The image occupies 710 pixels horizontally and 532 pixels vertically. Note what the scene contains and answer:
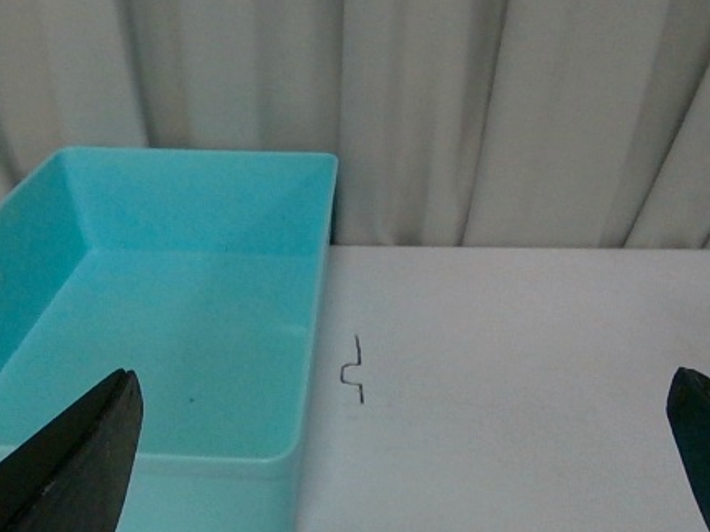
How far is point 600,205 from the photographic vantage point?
0.590 metres

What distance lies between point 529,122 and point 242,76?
0.775 ft

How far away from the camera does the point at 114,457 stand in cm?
9.0

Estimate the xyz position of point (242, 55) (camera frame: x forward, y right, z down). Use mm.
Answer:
(515, -89, -168)

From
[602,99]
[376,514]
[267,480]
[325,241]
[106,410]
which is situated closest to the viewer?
[106,410]

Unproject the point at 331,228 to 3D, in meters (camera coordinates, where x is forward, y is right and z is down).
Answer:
(0.612, -0.022, -0.035)

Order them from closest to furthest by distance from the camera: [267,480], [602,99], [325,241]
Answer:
1. [267,480]
2. [325,241]
3. [602,99]

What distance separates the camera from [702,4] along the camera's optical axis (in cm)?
49.7

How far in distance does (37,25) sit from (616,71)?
0.461m

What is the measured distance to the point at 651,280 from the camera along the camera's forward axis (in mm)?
589

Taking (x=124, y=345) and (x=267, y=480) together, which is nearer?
(x=267, y=480)

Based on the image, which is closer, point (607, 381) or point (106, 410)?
point (106, 410)

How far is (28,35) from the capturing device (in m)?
0.516

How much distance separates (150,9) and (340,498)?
389 millimetres

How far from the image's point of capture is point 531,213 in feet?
1.958

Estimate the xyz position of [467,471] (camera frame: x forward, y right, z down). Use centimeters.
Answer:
(41.1, 6.8, 12.6)

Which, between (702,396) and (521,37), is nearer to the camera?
(702,396)

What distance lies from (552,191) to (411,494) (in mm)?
308

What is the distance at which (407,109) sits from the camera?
54.0cm

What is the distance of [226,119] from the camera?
548mm

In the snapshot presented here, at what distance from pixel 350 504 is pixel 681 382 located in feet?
1.034

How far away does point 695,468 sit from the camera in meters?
0.097

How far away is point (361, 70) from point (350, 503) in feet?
1.047
